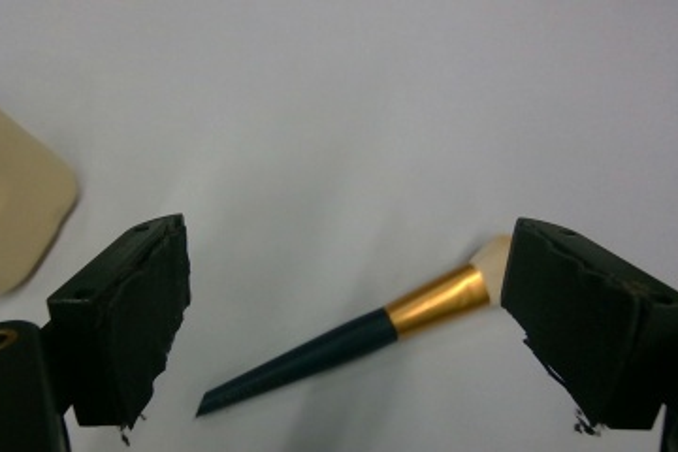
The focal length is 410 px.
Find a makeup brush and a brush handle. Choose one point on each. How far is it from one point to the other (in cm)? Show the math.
Makeup brush: at (466, 289), depth ≈ 18.5 cm
Brush handle: at (368, 334), depth ≈ 18.5 cm
Difference across the image ≈ 4.9 cm
Depth difference = 18.5 - 18.5 = 0.0 cm
Straight-line distance = sqrt(difference across the image^2 + depth difference^2) = sqrt(4.9^2 + 0.0^2) = 4.9 cm
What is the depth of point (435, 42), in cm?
25.9
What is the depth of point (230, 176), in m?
0.239
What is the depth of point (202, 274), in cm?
21.9
